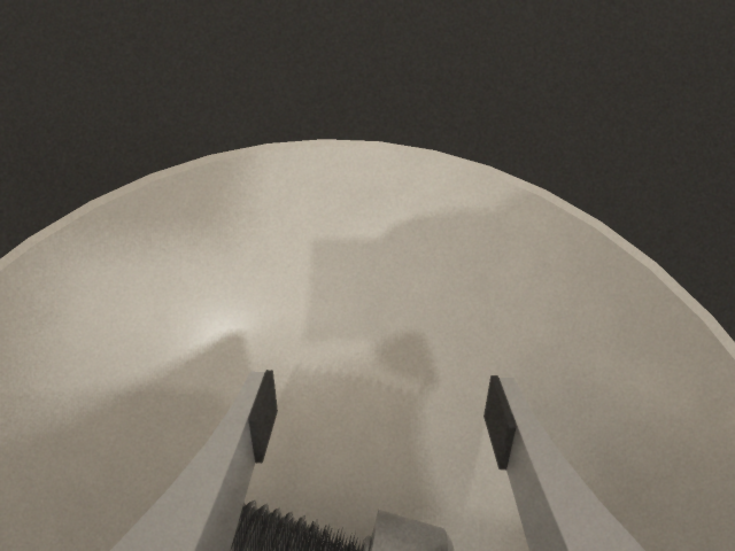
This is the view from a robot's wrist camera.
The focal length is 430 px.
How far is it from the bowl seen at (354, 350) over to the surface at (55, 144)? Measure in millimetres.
approx 172 millimetres

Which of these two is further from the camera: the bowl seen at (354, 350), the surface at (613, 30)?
That's the surface at (613, 30).

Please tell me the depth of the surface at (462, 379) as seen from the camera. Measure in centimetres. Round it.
About 14 centimetres from the camera.

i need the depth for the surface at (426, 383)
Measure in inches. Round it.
Somewhere near 5 inches.

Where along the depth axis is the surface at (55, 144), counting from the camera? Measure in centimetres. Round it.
Estimated at 20 centimetres.

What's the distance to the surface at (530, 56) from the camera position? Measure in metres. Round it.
It's about 0.25 metres away.

